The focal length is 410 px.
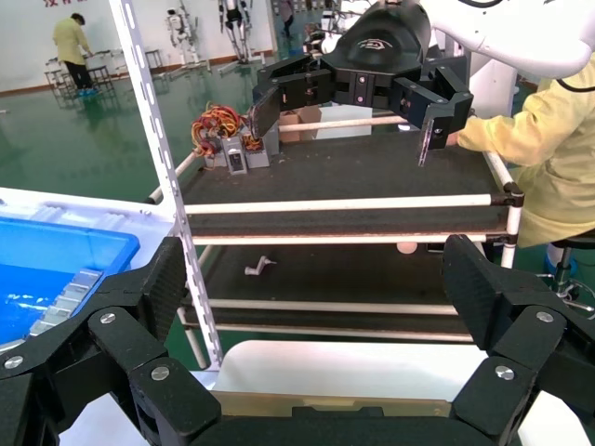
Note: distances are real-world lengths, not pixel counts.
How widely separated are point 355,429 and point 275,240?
110.3 centimetres

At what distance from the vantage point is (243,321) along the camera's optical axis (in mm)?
1355

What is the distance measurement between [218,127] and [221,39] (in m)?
4.91

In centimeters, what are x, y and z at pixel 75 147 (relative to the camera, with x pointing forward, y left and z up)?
(413.5, 230.1, 78.7)

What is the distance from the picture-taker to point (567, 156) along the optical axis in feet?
3.51

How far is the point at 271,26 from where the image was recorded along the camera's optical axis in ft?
18.42

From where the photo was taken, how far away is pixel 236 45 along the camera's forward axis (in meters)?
5.71

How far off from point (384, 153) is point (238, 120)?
541 millimetres

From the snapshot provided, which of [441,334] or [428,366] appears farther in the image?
[441,334]

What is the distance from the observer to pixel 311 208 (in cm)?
112.9

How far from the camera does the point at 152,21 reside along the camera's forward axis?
5598 mm

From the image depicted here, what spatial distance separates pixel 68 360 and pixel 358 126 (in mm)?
1778

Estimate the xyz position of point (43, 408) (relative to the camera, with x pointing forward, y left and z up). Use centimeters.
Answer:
(9.0, 5.8, -4.2)

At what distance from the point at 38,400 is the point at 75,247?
0.50m

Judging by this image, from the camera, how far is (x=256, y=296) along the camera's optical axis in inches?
54.96

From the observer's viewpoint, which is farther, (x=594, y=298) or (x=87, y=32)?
(x=87, y=32)

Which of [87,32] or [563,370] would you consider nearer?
[563,370]

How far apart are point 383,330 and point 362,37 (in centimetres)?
105.3

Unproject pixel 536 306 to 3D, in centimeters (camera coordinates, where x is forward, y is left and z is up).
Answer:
(11.0, -6.5, -2.3)

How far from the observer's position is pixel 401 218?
3.554 ft

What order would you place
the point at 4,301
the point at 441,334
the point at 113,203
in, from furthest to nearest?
1. the point at 441,334
2. the point at 113,203
3. the point at 4,301

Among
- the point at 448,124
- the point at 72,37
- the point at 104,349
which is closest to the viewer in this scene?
the point at 104,349

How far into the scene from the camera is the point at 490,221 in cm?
101.8
